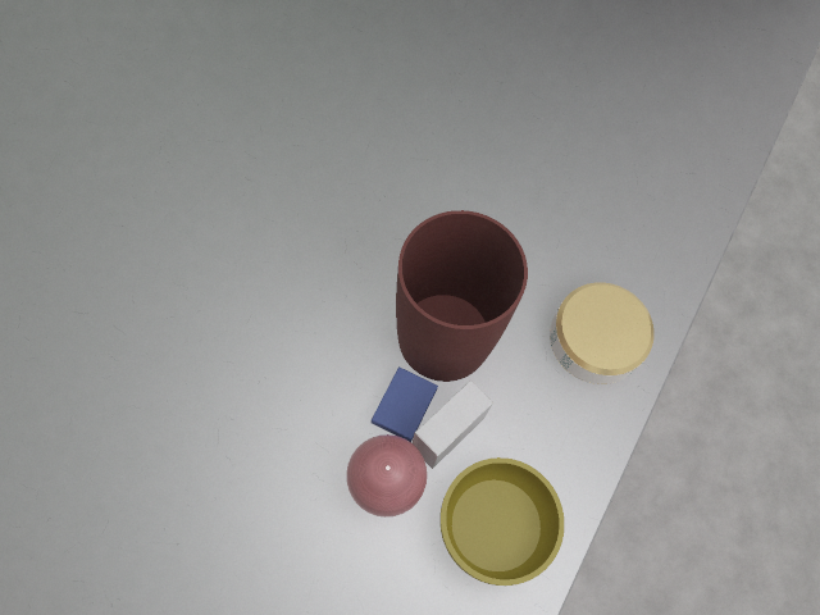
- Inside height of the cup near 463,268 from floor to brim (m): 0.15
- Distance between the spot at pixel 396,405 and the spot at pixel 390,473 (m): 0.08
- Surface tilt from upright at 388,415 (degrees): 90
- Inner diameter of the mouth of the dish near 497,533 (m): 0.09
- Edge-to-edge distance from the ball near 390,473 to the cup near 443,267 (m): 0.06
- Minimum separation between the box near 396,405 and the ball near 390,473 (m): 0.01
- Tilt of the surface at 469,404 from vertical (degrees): 90
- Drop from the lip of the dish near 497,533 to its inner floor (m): 0.03
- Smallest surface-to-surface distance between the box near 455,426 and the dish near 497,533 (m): 0.02
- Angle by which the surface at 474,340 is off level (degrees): 89
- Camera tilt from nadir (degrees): 22
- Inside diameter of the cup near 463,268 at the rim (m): 0.09
